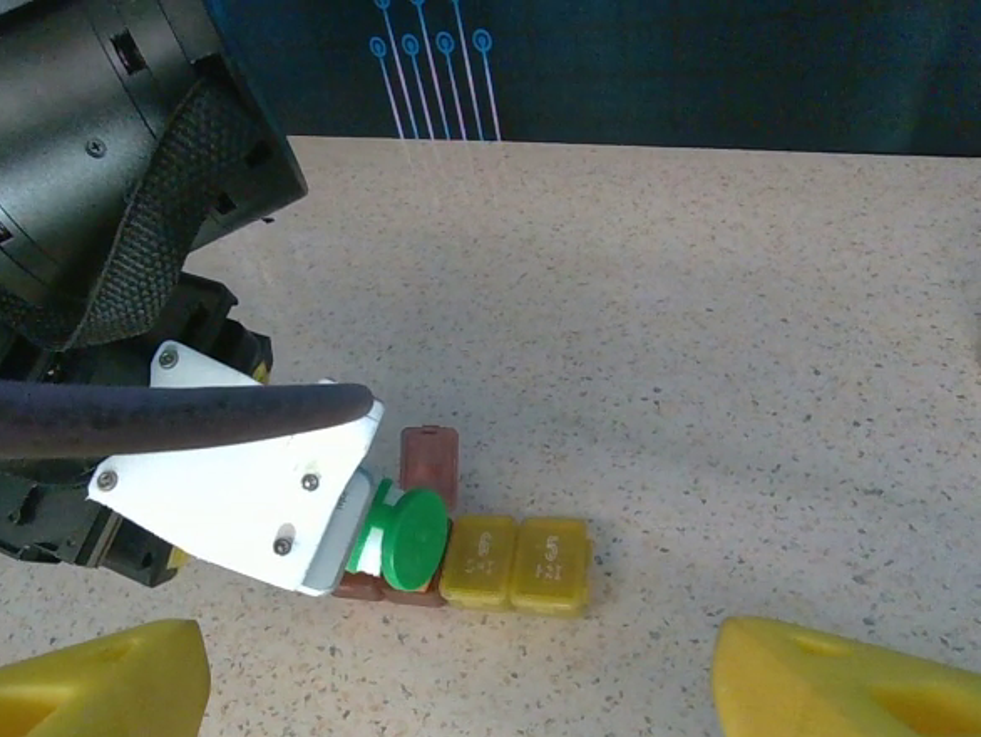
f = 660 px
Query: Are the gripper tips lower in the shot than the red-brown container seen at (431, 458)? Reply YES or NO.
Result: YES
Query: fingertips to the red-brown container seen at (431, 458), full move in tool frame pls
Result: 1.0 centimeters to the left, 8.1 centimeters down, 19.1 centimeters forward
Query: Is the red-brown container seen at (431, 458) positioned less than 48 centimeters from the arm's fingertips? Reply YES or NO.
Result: YES
